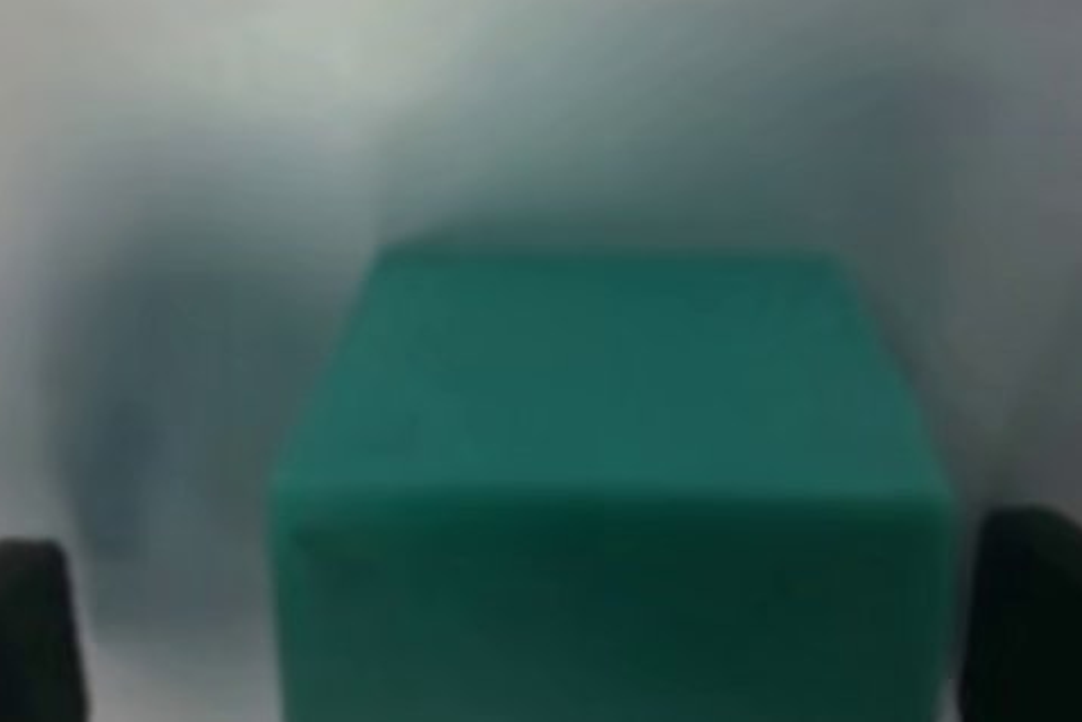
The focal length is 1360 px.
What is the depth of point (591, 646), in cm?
8.8
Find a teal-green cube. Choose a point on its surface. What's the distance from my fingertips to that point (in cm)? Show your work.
Where the fingertips would meet: at (508, 603), depth ≈ 12.0 cm
Teal-green cube: at (607, 494), depth ≈ 8.5 cm
Ahead = object depth - fingertip depth = 8.5 - 12.0 = -3.5 cm
Right of the fingertips ≈ 0.5 cm
Down from the fingertips ≈ -1.6 cm
Total distance = √(ahead² + right² + down²) = √((-3.5)² + 0.5² + (-1.6)²) = 3.9 cm
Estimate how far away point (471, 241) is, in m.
0.12
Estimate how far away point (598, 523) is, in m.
0.09
